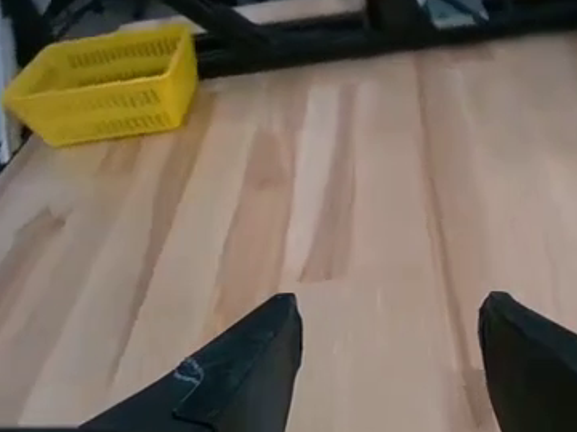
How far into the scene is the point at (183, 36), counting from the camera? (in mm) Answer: 506
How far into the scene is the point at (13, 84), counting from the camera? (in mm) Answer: 483
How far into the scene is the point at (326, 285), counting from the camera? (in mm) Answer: 307
